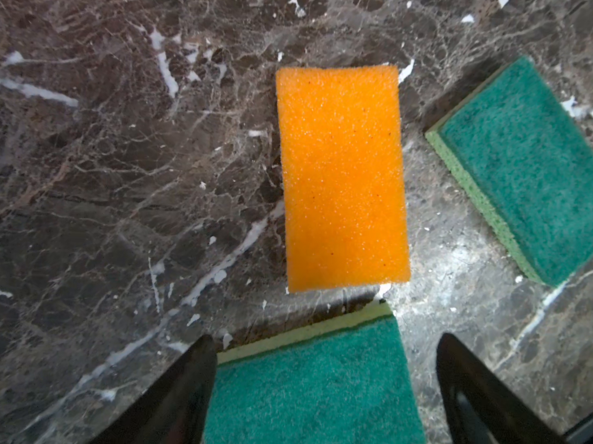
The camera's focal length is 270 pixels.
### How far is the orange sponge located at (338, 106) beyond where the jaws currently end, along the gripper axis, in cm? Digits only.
9.9

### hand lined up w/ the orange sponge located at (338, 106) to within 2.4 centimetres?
no

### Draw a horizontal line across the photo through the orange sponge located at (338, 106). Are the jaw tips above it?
no

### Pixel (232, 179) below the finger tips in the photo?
no

